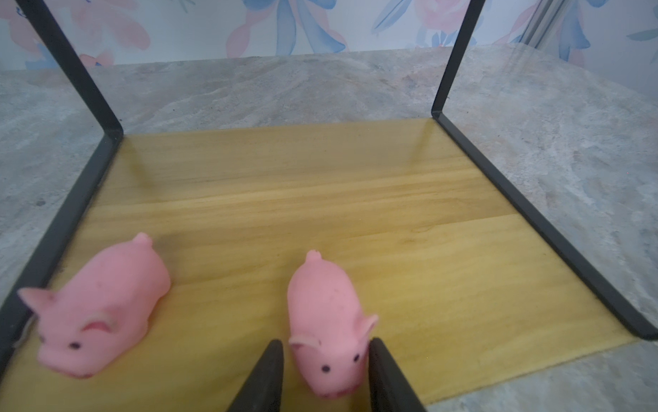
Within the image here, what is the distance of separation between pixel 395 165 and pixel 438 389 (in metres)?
0.14

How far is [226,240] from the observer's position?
0.13m

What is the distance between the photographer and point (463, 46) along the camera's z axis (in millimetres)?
205

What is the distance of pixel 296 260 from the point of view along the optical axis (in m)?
0.13

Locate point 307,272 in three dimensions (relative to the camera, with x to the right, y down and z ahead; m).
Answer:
(-0.009, 0.026, 0.098)

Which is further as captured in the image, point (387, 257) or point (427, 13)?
point (427, 13)

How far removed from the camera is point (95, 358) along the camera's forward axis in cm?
8.3

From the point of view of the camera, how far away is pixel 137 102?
24.4 centimetres

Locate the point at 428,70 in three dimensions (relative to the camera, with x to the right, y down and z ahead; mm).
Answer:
(145, -184, 356)

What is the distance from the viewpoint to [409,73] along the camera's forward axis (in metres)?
0.34

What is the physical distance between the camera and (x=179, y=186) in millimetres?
159

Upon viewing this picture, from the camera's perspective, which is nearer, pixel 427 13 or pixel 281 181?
pixel 281 181

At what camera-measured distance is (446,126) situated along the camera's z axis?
0.753ft

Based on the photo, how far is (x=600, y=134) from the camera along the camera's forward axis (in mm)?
271

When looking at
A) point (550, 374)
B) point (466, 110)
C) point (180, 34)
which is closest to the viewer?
point (550, 374)

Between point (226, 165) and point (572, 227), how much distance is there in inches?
10.13

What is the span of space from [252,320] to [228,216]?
6.3 cm

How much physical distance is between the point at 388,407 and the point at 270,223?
10.5 centimetres

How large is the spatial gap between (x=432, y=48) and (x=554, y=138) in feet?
0.84

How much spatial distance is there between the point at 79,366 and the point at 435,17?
0.57 meters

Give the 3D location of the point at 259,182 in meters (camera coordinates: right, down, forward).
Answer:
(-0.049, -0.015, 0.166)

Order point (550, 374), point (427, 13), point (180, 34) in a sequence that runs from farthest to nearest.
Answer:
point (427, 13)
point (180, 34)
point (550, 374)

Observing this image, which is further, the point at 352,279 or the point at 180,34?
the point at 180,34
